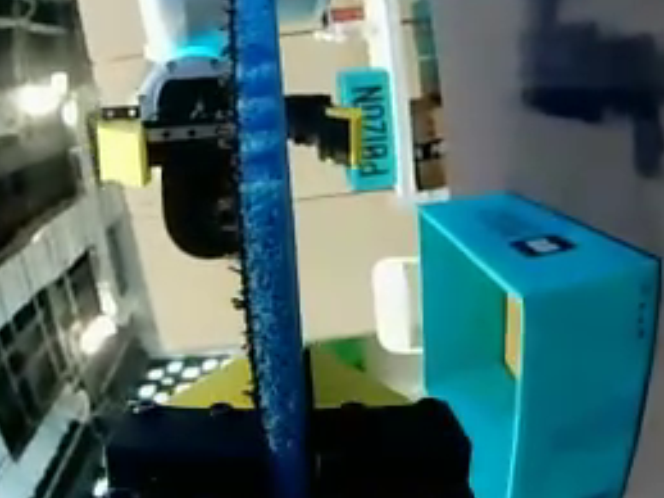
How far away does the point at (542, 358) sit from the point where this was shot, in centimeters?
about 41.7 centimeters

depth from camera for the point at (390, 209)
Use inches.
about 103.1 inches

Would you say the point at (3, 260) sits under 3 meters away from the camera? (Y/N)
N

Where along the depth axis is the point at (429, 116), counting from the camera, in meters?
about 1.808 meters

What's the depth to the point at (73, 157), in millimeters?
about 6734 millimeters

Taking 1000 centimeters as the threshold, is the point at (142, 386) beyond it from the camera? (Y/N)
N

